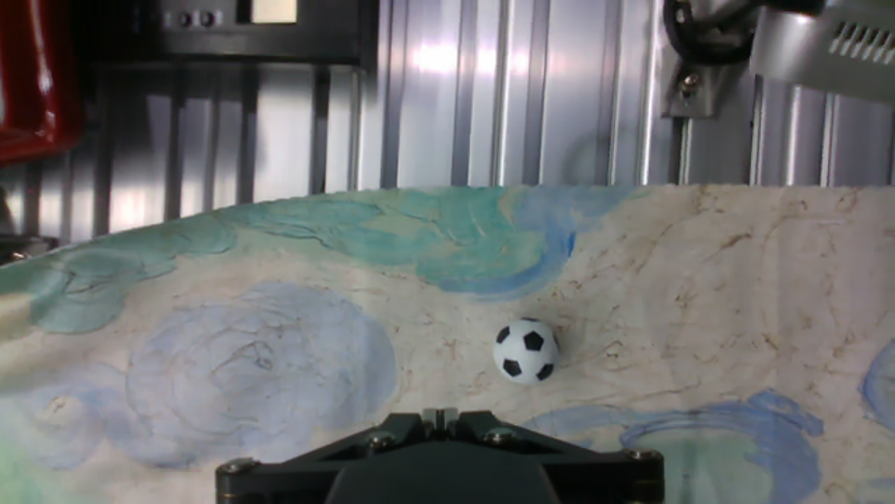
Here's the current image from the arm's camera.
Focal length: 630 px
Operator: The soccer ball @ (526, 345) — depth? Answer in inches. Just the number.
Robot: 12.5
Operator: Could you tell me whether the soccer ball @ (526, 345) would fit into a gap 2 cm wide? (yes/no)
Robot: no
